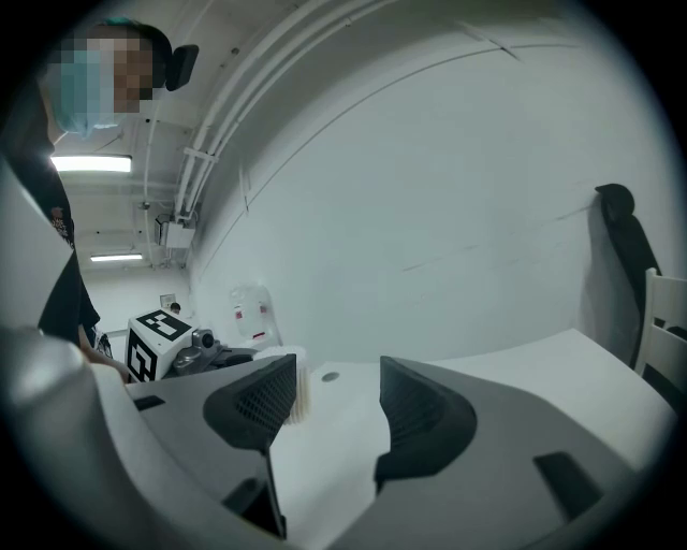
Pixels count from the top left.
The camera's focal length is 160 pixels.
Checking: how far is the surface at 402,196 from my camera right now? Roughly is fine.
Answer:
68 cm, roughly.
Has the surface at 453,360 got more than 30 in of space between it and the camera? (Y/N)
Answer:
N.
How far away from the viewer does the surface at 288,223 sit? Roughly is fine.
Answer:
Looks like 110 cm.
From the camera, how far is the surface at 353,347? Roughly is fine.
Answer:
Roughly 87 cm from the viewpoint.
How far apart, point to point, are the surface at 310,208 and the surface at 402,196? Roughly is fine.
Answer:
Close to 56 cm.
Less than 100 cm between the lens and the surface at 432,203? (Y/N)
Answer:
Y.
